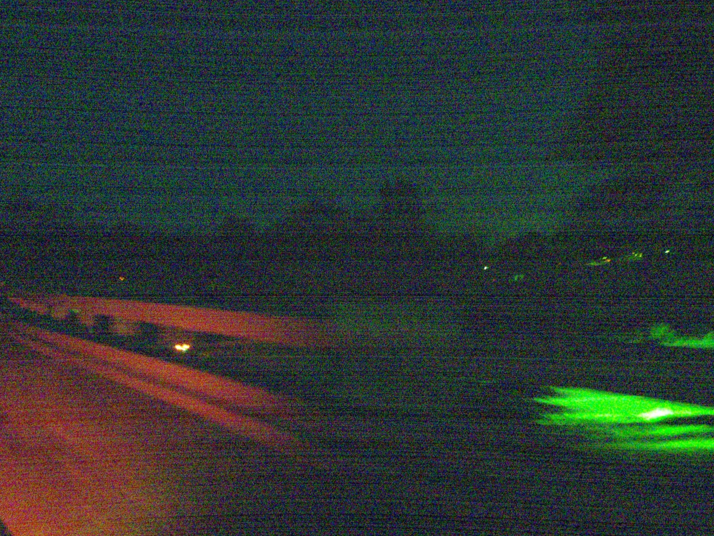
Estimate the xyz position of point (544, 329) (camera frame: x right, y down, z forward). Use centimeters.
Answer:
(346, 112, 872)

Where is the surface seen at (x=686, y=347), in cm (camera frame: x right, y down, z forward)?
(1999, 469, 2921)

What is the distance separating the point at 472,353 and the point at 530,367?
1.41 m

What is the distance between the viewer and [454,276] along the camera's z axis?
8529 millimetres

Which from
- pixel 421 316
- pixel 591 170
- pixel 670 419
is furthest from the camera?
pixel 591 170

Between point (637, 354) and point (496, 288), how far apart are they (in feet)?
87.6

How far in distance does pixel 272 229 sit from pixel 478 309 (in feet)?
191

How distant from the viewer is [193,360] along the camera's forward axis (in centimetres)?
3380

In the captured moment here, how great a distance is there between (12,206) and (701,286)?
292 ft

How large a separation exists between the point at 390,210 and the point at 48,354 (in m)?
60.0

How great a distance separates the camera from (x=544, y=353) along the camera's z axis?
9020 mm

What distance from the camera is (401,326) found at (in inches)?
346

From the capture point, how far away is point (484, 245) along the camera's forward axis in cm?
1005

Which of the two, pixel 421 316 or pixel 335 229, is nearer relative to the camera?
pixel 421 316

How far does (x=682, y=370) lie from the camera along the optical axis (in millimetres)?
26417

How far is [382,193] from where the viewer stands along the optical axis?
68203mm

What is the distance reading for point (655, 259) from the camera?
11313 millimetres

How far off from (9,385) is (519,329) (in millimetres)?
9207

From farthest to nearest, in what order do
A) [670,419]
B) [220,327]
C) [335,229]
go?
[335,229], [220,327], [670,419]

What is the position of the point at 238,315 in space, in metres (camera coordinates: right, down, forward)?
(-17.28, 6.74, 64.89)

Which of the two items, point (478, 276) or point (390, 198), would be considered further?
point (390, 198)

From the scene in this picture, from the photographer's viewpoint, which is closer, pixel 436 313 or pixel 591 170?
pixel 436 313

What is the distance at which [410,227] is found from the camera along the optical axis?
62.7 meters
